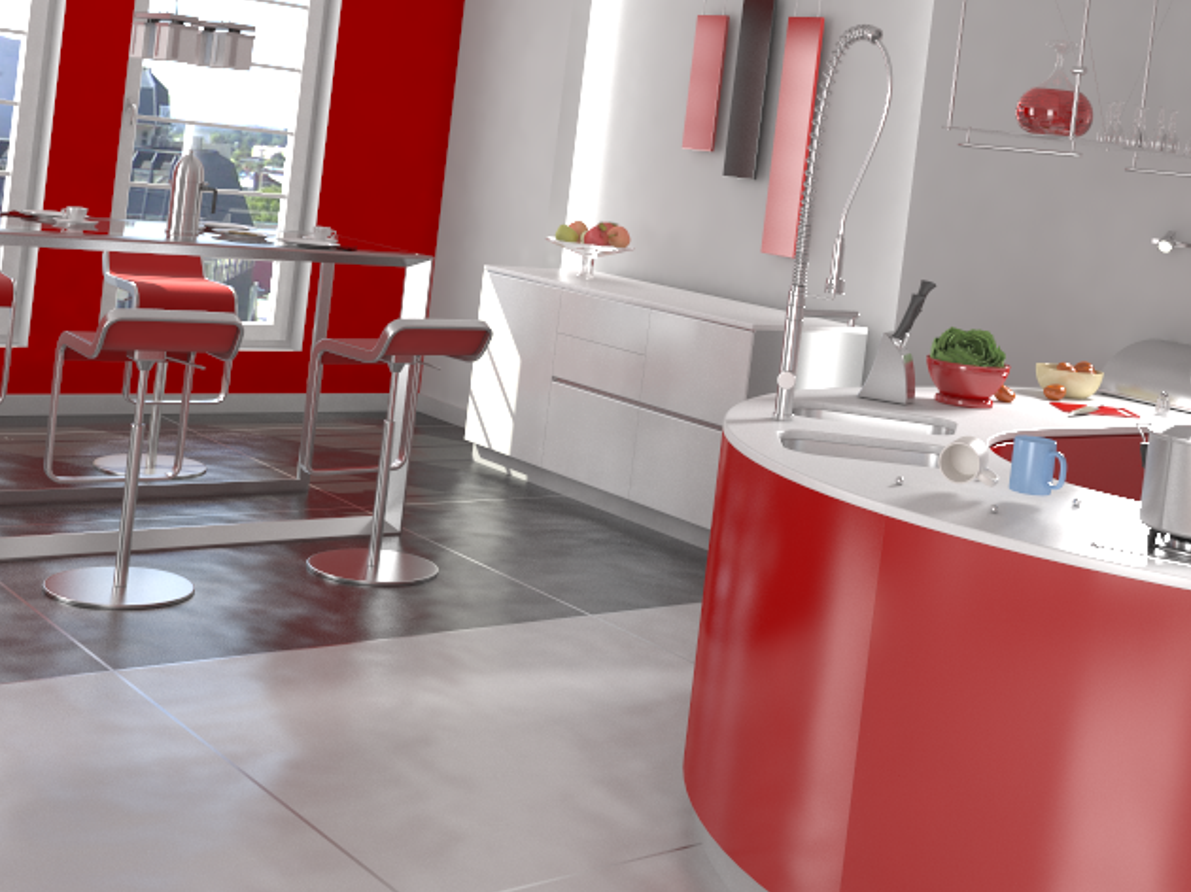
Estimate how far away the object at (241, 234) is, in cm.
587.3
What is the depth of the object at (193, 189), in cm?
574.5
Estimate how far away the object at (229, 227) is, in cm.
613.5
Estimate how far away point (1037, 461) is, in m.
3.15
